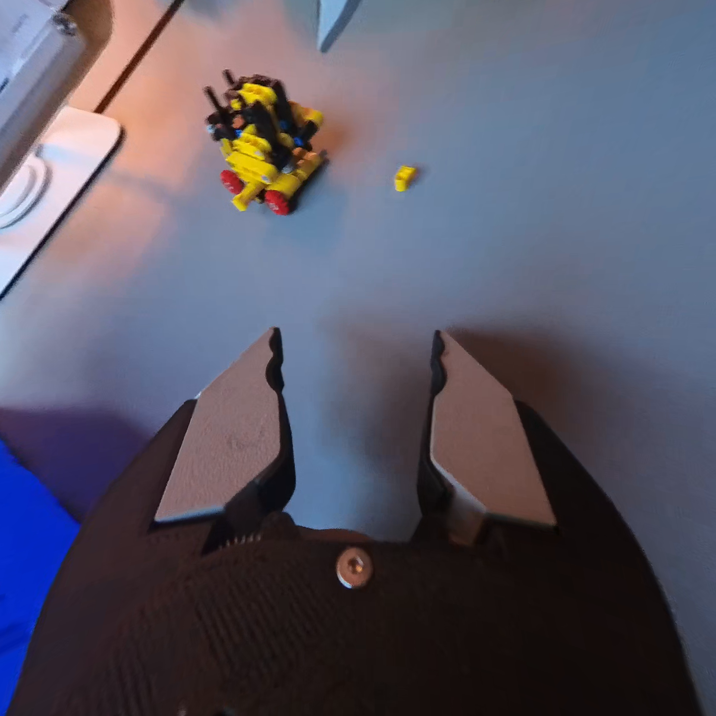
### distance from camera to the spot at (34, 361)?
Roughly 236 millimetres.

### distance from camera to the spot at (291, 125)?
Roughly 183 millimetres.

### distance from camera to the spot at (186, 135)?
Roughly 269 millimetres.

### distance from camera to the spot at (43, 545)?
Roughly 153 millimetres.

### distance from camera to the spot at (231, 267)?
Roughly 212 millimetres.

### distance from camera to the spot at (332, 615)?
Roughly 45 millimetres.

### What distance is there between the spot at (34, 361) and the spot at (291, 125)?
Just about 263 millimetres.

